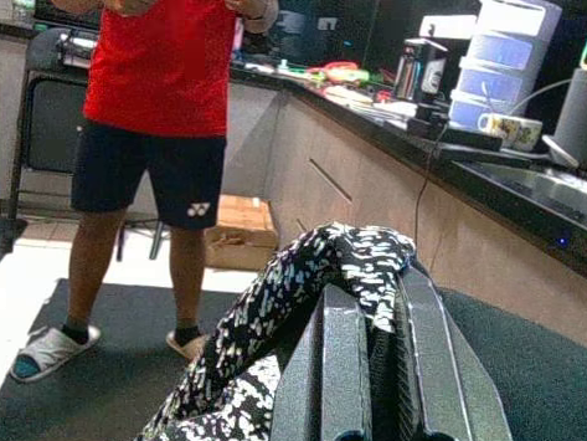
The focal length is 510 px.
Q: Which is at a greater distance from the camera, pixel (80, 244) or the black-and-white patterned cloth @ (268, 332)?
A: Pixel (80, 244)
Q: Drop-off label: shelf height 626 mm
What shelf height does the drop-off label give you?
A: 626 mm
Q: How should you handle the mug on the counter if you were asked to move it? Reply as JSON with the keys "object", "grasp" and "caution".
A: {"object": "mug", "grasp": "grip it gently by the handle or rim", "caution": "keep it upright in case it holds liquid, and avoid knocking it against nearby items"}
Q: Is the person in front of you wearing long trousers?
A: No, they're wearing shorts.
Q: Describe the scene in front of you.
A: You are in a room with a dark countertop running along wood-look cabinets, cluttered with various items including a mug and a stack of drawers. A person in a red shirt and dark shorts stands on a dark mat, with a cardboard box on the floor behind them. Your gripper is in the foreground, next to a speckled black-and-white cloth.
